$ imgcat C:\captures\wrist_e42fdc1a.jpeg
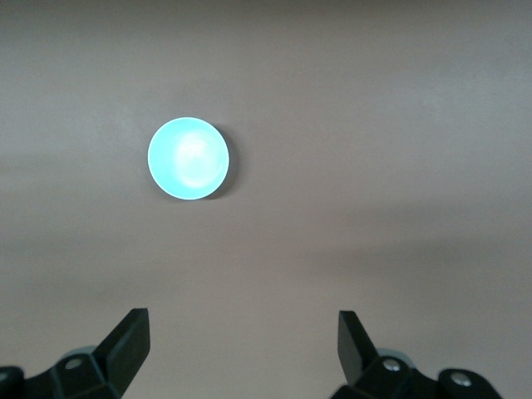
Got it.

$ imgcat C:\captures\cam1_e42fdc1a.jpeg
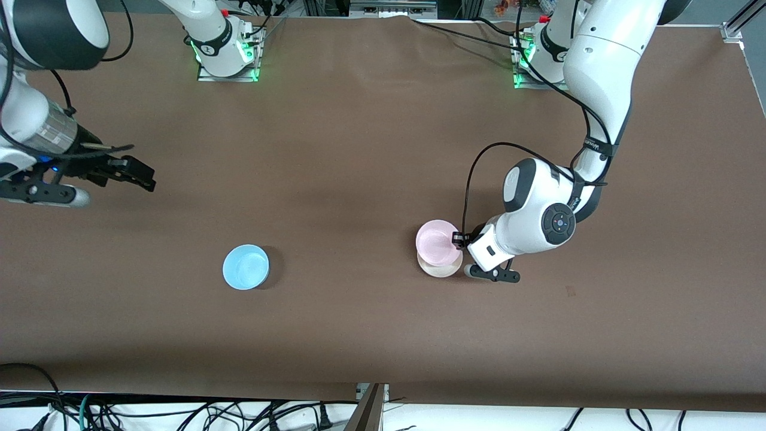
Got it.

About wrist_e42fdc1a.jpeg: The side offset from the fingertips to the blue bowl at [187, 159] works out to 11.3 cm to the left.
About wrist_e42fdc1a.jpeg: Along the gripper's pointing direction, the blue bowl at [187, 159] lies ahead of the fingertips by 35.9 cm.
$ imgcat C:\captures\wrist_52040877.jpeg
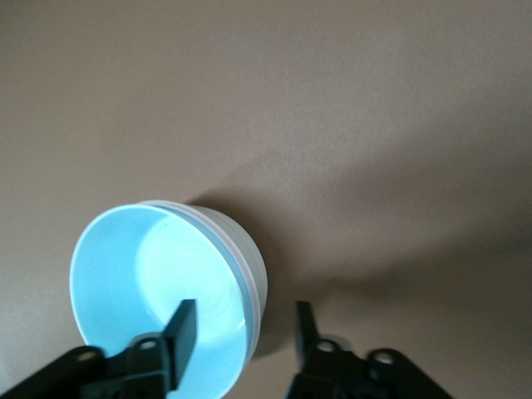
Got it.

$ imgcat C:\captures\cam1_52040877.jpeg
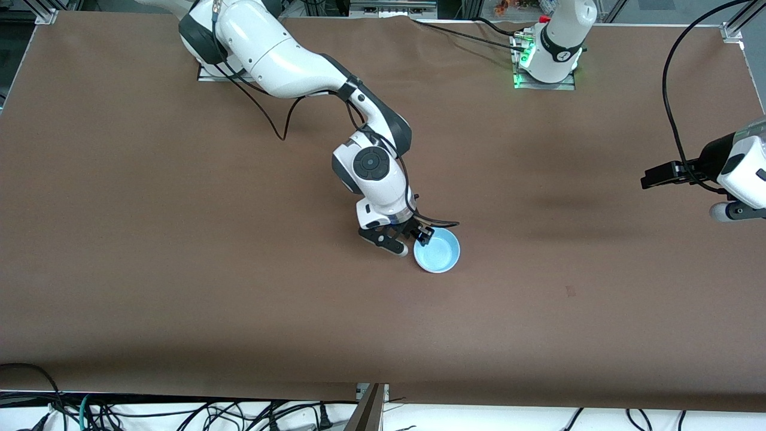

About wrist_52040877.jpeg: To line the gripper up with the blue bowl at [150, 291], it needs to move 7.4 cm to the left.
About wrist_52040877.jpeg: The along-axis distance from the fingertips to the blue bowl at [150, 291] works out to 6.7 cm.
